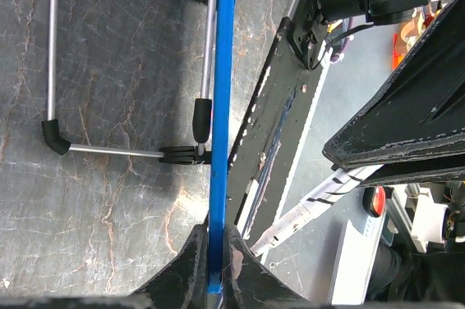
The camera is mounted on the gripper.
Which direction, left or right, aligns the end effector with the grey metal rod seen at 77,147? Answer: Left.
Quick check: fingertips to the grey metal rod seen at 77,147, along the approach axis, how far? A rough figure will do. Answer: About 0.11 m.
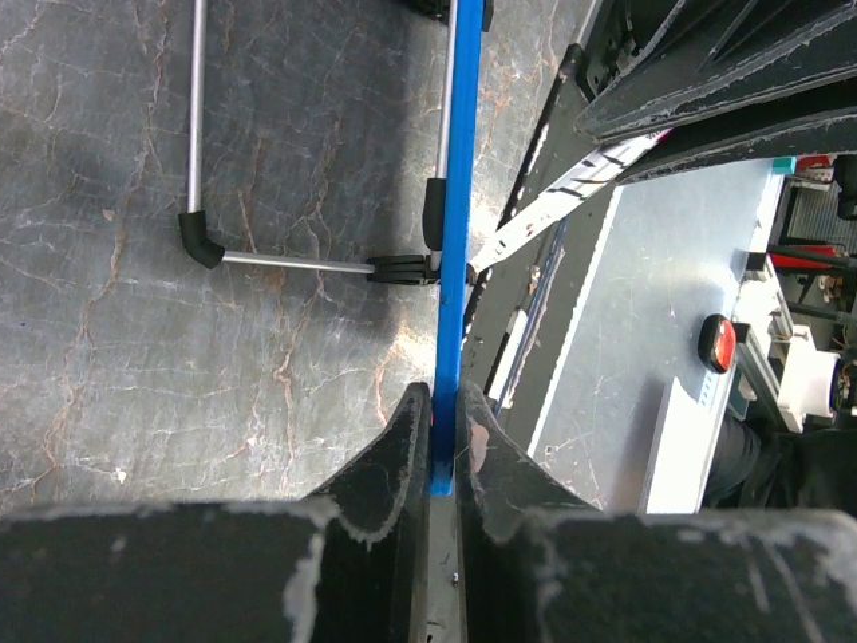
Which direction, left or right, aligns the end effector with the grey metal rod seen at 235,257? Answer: Left.
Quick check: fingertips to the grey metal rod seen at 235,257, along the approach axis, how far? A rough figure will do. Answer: About 0.11 m.
